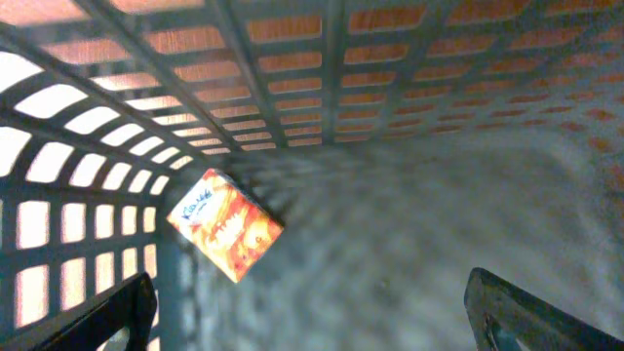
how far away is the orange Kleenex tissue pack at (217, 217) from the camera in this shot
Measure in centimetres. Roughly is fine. 24 cm
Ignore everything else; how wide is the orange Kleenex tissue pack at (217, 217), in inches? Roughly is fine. 2 in
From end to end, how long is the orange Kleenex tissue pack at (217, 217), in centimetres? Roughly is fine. 7 cm
